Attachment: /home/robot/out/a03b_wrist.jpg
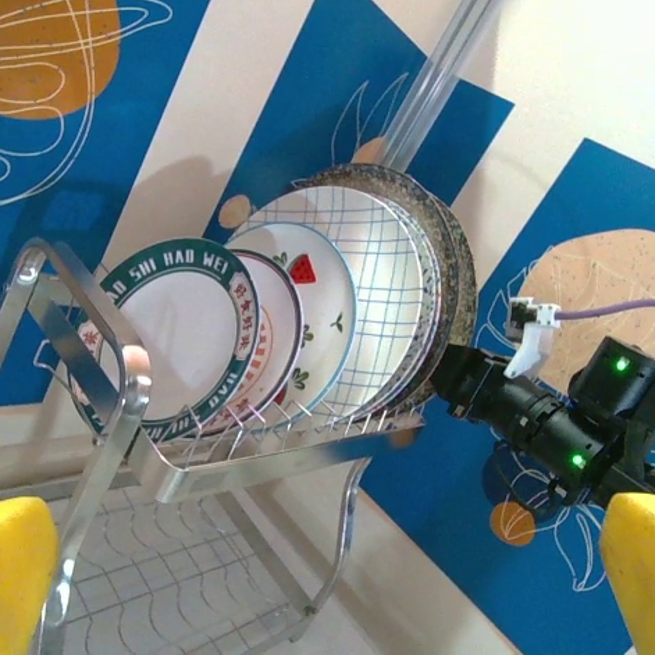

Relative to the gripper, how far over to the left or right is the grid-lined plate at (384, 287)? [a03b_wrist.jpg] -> Maybe 0.057 m to the right.
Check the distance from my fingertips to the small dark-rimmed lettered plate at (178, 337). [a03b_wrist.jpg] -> It measures 0.372 m.
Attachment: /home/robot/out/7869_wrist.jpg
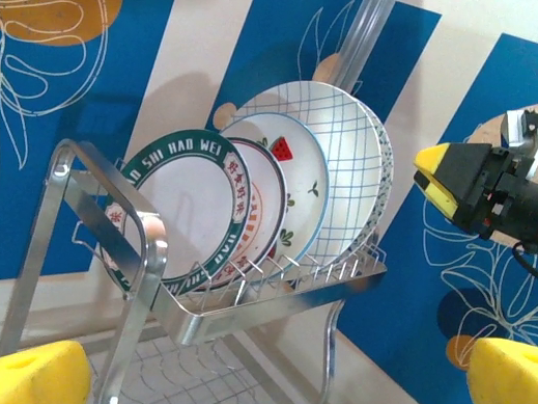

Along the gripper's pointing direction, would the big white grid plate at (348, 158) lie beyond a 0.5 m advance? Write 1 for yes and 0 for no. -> 0
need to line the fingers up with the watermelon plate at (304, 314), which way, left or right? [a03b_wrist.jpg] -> Left for the watermelon plate at (304, 314).
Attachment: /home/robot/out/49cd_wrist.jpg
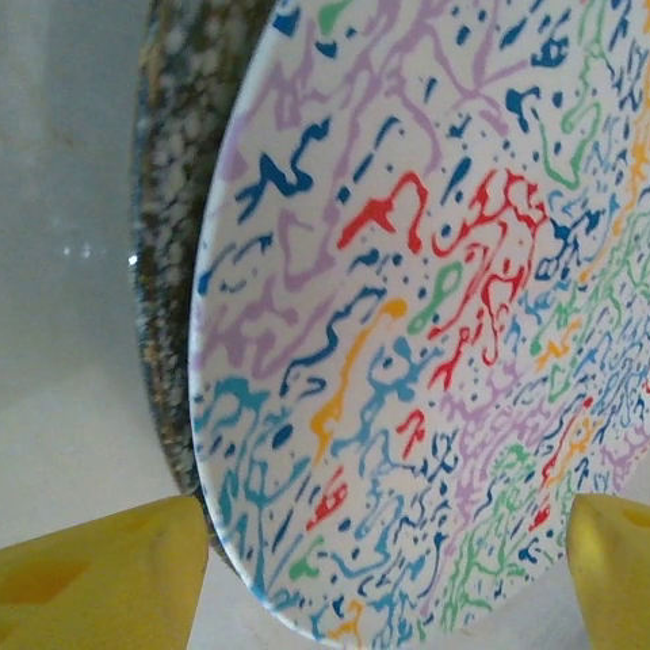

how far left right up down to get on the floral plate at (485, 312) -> 0.026 m to the right and 0.014 m up in the gripper frame.
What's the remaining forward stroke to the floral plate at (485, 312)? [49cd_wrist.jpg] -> That'd be 0.058 m.
